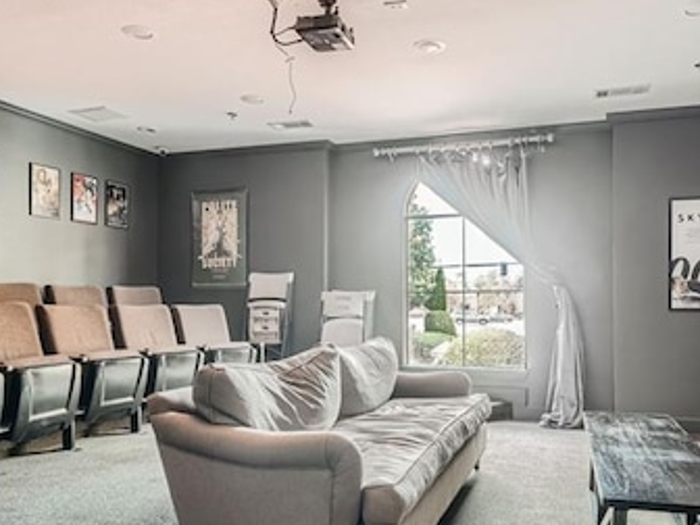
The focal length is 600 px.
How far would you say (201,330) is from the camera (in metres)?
6.13

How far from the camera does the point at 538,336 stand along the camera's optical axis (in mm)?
5574

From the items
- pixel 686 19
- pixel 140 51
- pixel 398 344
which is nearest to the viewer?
pixel 686 19

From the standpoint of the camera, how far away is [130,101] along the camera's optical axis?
523 cm

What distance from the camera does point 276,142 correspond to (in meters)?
6.51

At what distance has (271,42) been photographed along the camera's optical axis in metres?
3.98

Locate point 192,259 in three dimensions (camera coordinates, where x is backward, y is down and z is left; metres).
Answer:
(-7.03, -0.01, 1.79)

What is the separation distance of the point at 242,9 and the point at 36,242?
3.37 metres

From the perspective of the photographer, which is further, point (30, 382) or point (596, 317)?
point (596, 317)

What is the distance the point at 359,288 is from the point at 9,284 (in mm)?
3158

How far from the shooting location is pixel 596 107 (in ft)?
16.7

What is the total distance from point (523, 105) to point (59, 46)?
351cm

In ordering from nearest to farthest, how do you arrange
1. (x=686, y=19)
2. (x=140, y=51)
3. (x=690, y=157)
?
1. (x=686, y=19)
2. (x=140, y=51)
3. (x=690, y=157)

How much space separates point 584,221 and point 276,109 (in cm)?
301

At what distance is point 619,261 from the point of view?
5.19 m

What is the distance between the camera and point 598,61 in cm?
411

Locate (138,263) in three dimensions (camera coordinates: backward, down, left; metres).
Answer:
(-6.90, 0.03, 2.36)

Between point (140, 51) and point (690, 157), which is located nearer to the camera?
point (140, 51)

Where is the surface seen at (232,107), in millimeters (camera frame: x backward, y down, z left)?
(-5342, -1326, 1001)

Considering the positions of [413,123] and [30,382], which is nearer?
[30,382]

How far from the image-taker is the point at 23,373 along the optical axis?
401 centimetres

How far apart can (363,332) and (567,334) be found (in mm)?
1969

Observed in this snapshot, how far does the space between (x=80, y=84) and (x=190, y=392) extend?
3.38 meters
